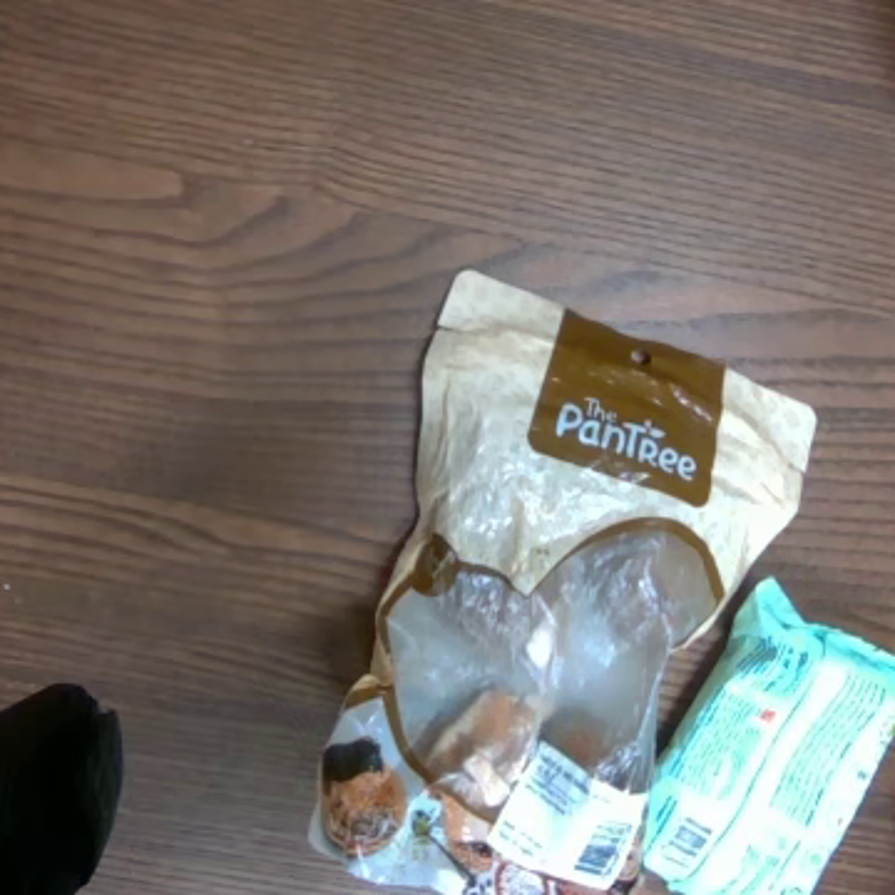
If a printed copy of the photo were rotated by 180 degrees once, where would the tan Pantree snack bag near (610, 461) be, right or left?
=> left
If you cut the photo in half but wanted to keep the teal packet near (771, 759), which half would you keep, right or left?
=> right
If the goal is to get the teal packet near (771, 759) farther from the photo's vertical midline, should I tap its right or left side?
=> left
